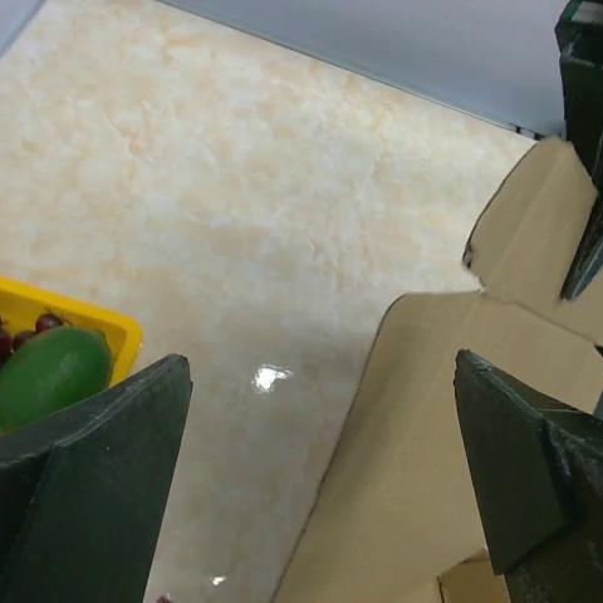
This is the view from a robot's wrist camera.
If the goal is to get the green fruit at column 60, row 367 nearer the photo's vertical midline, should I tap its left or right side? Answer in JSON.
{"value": "left"}
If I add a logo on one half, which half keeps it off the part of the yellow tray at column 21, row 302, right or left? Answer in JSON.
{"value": "right"}
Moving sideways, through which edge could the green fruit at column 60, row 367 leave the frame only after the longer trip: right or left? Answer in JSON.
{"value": "right"}
